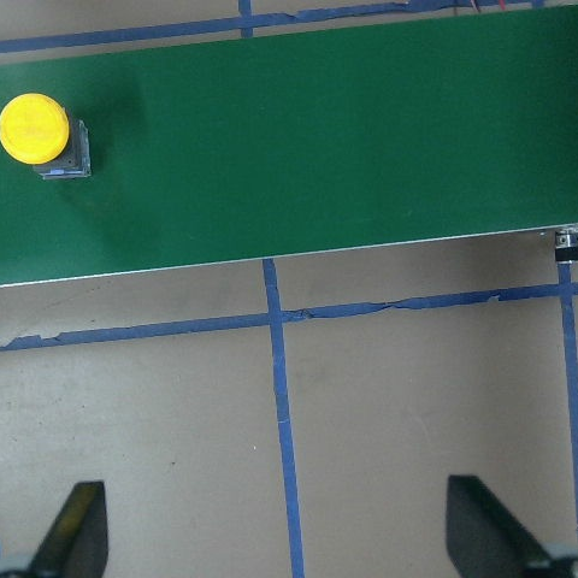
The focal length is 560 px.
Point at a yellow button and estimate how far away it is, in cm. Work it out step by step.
Location: (31, 121)
Opposite edges: (8, 103), (58, 153)
Size in pixels = √((58 − 8)² + (153 − 103)²) = 71 px
Real size ≈ 4.0 cm
Distance = focal length × real size / size in pixels = 560 × 4.0 / 71 = 31.5 cm
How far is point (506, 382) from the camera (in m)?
0.457
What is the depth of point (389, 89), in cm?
38.1
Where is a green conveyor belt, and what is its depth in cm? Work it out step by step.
Location: (430, 129)
Opposite edges: (216, 42), (239, 257)
Size in pixels = √((239 − 216)² + (257 − 42)²) = 216 px
Real size ≈ 14.8 cm
Distance = focal length × real size / size in pixels = 560 × 14.8 / 216 = 38.4 cm
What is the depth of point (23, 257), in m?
0.382
